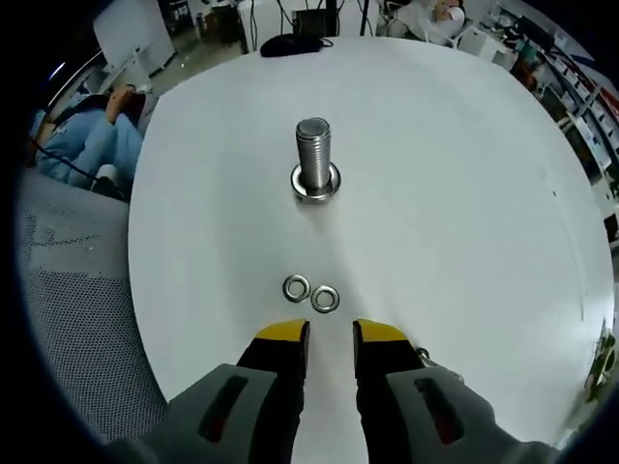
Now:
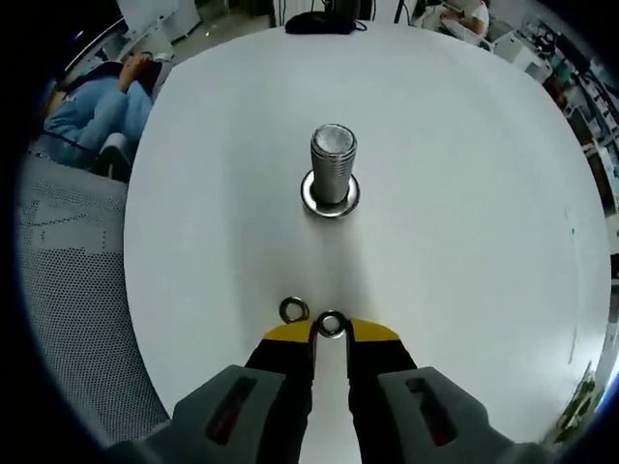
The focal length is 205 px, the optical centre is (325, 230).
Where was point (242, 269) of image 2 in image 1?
[242, 257]
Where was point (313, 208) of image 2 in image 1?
[303, 193]
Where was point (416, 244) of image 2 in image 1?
[397, 216]
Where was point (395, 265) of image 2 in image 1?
[380, 236]
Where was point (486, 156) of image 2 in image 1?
[453, 138]
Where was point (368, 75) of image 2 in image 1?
[338, 84]
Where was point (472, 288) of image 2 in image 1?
[458, 251]
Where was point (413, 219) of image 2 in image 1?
[391, 196]
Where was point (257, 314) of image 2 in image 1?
[259, 297]
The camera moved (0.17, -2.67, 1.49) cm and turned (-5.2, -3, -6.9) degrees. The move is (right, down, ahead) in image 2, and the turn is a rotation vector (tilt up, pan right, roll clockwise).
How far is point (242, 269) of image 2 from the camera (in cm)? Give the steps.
In image 1: (242, 257)
Lens distortion: too large to triangulate
Depth ≈ 13.0 cm
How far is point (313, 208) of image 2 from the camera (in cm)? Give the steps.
In image 1: (303, 193)
Lens distortion: small
Corrected for the turn = (303, 193) rotated by (5.2, 3, 6.9) degrees = (319, 172)
Shift in y = 172 − 208 = -36 px
Pixels from centre = 172 − 230 = -58 px
Depth = (focal length × move down − pixels from centre × move ahead) / shift = (205 × (-2.67) − (-58) × 1.49) / (-36) = (-547.35 − (-86.42)) / (-36) = -460.93 / (-36) = 12.8 cm
